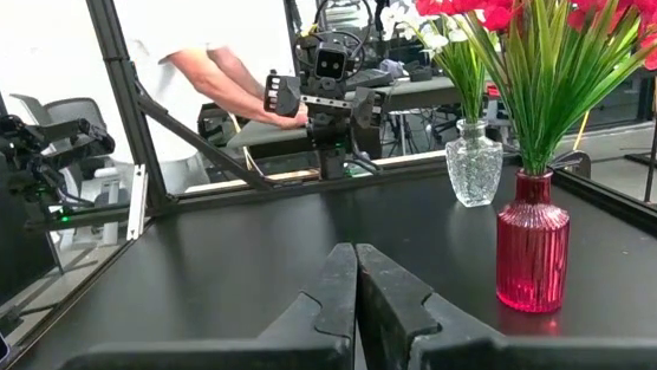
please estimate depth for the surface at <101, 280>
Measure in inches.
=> 20.7 in
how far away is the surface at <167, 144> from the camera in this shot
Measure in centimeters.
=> 78.8 cm
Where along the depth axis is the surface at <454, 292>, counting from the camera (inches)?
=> 15.6 in
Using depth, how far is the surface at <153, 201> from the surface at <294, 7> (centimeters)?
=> 314.5 cm
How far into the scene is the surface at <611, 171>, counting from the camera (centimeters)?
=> 287.3 cm
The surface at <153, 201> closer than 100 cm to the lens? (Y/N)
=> Y
